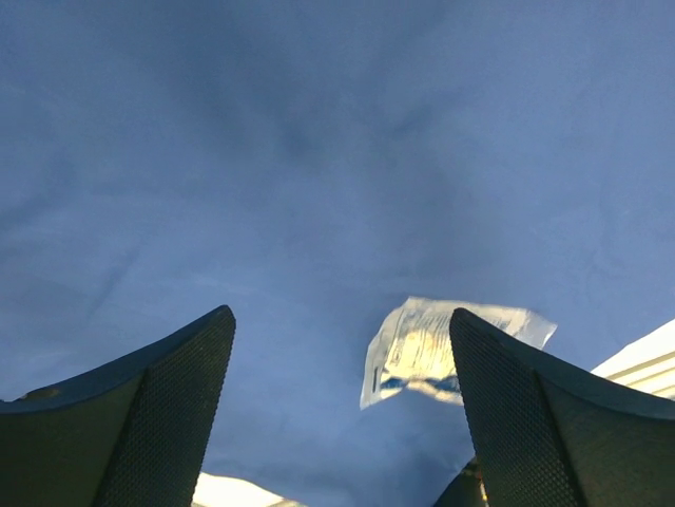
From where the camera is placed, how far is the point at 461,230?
0.25 meters

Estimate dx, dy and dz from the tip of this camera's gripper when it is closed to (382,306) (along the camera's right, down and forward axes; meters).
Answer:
(0.027, 0.014, 0.133)

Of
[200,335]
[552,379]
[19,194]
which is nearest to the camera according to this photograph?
[552,379]

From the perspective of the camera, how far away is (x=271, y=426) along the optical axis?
366 mm

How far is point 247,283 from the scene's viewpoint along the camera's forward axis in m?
0.26

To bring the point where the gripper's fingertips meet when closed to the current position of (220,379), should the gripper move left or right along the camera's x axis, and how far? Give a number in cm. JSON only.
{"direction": "left", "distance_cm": 3.9}

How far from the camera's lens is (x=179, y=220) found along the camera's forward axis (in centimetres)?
23.1

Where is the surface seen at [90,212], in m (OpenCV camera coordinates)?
(-0.140, -0.024, 0.225)

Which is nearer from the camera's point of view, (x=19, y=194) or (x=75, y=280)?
(x=19, y=194)

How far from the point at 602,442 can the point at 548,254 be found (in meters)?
0.22

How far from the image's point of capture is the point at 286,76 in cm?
18.7

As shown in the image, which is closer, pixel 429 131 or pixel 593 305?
pixel 429 131

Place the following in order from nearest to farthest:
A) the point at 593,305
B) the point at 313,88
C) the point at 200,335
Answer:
the point at 200,335 → the point at 313,88 → the point at 593,305

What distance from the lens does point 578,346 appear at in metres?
0.32

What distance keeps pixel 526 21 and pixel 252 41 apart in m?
0.12

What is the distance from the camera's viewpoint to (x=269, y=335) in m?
0.29

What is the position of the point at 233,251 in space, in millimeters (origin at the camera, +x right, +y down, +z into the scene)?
(-67, -3, 247)

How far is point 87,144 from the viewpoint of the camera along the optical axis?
20.1cm

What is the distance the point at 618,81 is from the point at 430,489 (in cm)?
38.8

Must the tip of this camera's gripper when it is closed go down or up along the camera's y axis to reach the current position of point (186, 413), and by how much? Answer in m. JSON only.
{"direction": "down", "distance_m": 0.019}

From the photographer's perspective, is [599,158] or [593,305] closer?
[599,158]

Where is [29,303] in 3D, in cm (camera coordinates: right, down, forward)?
(-20.3, 3.0, 26.2)

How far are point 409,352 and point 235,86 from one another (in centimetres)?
20.9

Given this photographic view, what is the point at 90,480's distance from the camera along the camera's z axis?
67 mm

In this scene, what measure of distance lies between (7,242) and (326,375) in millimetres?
226

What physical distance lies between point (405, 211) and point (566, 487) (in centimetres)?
17.8

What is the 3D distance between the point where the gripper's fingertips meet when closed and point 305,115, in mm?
103
